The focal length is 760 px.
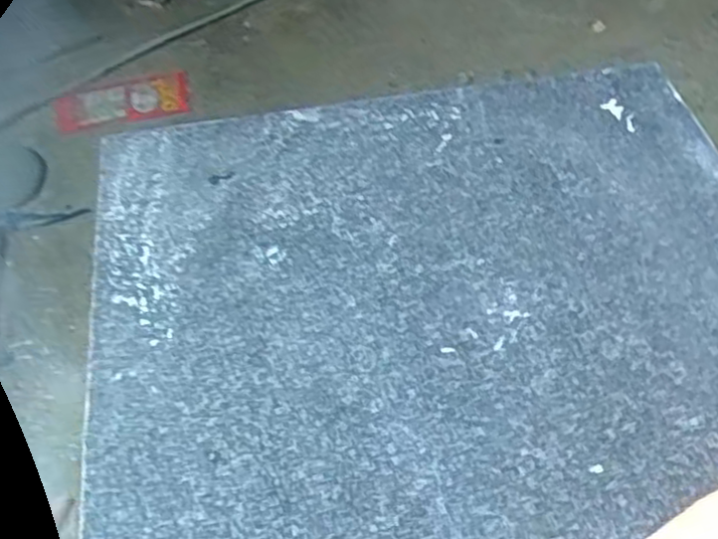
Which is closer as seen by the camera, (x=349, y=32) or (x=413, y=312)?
(x=413, y=312)

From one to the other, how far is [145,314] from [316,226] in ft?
0.488

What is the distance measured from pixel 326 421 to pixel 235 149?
274 mm

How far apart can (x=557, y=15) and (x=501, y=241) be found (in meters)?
0.727

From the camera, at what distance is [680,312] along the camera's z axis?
54.8 cm

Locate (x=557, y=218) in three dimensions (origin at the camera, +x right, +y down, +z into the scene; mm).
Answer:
(158, -41, 605)

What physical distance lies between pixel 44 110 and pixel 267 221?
587 millimetres

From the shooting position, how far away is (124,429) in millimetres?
501

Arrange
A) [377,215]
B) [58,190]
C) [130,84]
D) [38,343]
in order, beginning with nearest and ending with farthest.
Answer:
[377,215]
[38,343]
[58,190]
[130,84]

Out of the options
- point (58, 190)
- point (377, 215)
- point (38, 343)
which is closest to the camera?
point (377, 215)

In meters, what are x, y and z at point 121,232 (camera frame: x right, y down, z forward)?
(-0.190, -0.030, 0.609)

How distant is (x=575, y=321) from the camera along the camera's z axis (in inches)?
21.48

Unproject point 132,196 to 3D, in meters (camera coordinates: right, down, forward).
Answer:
(-0.189, -0.061, 0.634)

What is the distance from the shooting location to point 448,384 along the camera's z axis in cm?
51.6

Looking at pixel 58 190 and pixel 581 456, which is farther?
pixel 58 190

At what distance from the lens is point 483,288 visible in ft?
1.853

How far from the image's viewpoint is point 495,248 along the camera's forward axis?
588mm

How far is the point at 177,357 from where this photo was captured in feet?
1.747

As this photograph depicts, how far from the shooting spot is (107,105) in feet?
3.551

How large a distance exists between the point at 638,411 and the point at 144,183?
425 mm

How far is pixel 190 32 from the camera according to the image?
1.153 metres

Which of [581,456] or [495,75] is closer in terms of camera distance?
[581,456]

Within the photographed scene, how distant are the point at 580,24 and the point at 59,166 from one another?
79.2 cm
